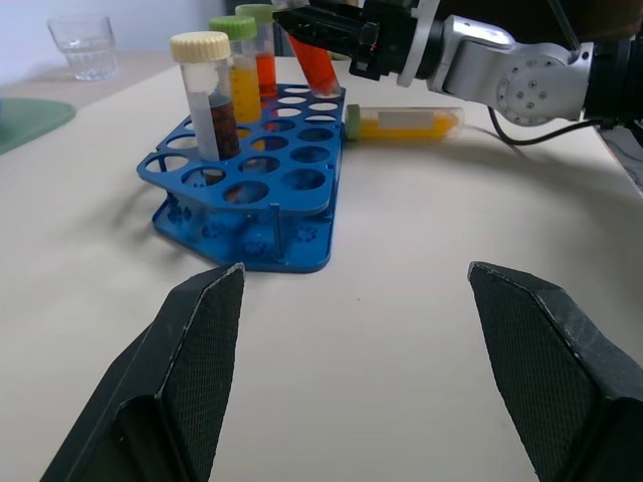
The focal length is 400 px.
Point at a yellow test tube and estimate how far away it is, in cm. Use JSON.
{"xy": [385, 125], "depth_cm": 39.1}
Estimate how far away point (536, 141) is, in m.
0.39
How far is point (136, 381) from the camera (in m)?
0.06
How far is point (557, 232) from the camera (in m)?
0.27
